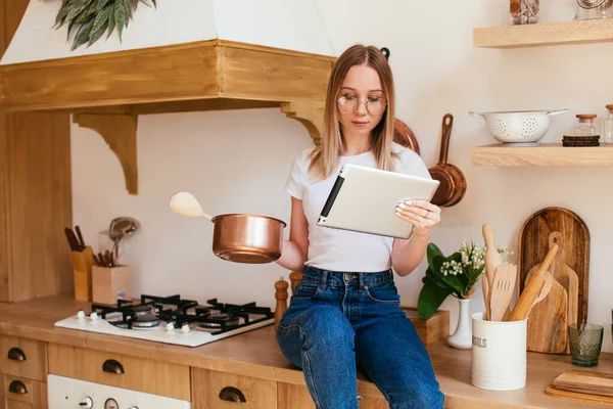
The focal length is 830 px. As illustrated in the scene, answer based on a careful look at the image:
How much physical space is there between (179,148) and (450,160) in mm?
1060

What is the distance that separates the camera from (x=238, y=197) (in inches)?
112

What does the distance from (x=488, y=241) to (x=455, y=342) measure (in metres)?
0.37

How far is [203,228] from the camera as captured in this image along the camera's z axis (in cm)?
296

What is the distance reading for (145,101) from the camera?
2.36 m

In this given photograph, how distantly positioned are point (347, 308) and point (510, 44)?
0.77m

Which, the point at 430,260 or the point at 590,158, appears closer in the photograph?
the point at 590,158

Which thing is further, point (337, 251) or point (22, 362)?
point (22, 362)

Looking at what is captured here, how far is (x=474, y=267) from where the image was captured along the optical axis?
2.25 metres

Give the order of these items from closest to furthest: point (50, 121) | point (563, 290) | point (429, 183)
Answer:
point (429, 183), point (563, 290), point (50, 121)

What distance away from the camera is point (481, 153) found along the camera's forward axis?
81.7 inches

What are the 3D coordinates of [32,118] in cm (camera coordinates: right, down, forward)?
(-105, -33, 317)

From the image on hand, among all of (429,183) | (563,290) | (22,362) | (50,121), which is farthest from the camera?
(50,121)

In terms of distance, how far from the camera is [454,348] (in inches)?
90.4

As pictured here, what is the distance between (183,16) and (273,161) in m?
0.65

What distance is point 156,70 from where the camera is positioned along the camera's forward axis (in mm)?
2326

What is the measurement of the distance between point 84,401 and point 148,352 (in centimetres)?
35

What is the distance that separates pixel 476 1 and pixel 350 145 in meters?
0.56

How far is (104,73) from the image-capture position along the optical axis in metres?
2.43

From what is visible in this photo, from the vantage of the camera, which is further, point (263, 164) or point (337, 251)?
point (263, 164)

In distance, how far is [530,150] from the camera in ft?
6.63

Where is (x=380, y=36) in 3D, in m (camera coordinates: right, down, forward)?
(0.22, -0.51, 2.51)

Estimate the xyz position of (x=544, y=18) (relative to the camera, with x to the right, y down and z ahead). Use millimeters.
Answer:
(634, -495, 2213)
